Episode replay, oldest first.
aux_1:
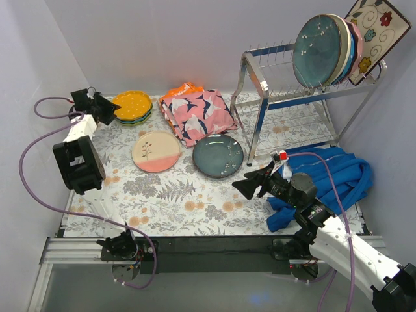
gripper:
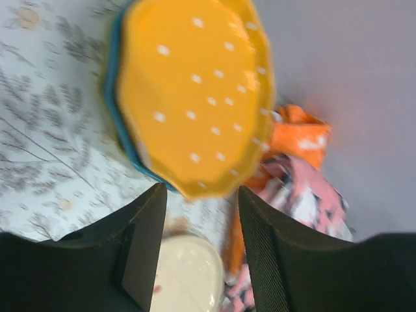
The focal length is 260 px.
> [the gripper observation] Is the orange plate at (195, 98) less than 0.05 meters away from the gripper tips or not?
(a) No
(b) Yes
(a)
